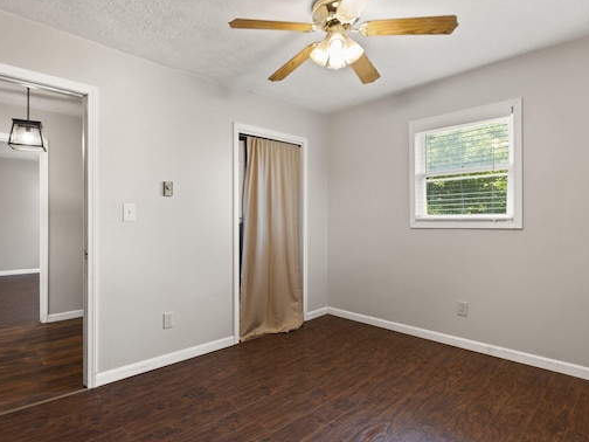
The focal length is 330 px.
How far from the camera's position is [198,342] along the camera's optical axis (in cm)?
294

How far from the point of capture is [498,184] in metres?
3.01

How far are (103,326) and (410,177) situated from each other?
3072mm

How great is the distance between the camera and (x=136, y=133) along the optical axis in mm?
2576

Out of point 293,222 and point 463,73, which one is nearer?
point 463,73

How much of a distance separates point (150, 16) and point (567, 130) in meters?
3.10

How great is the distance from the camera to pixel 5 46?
2.00 m

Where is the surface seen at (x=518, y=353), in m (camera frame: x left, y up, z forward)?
(-1.83, -1.09, 2.85)

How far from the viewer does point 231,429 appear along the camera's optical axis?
6.20 feet

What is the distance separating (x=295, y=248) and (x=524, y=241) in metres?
2.12

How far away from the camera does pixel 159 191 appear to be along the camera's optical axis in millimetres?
2713

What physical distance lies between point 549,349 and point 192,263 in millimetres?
2979

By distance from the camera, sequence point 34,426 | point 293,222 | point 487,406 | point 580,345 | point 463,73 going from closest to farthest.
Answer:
point 34,426
point 487,406
point 580,345
point 463,73
point 293,222

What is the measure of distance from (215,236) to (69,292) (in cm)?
235

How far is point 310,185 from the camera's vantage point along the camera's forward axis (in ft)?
13.2

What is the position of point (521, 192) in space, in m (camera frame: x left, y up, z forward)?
(-1.85, 0.23, 2.84)

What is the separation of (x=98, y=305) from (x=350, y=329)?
2.48 m

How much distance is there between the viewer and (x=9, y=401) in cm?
208

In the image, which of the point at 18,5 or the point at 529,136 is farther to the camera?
the point at 529,136

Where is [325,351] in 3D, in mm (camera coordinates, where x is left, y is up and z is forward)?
(-275, -1195, 3063)

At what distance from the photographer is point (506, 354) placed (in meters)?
2.91

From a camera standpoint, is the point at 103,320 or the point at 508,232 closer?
the point at 103,320

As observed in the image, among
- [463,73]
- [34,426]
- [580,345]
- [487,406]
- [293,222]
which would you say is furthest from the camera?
[293,222]
